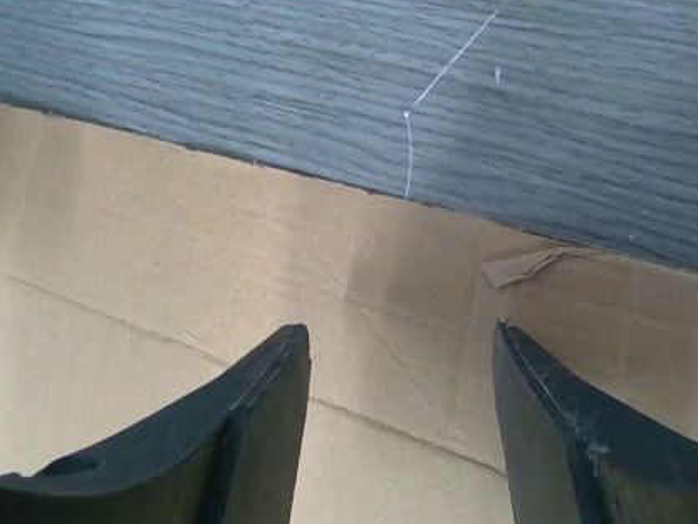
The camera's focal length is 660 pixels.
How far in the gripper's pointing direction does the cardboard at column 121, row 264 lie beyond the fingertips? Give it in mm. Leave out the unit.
48
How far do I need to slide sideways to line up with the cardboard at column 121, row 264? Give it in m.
left by 0.087
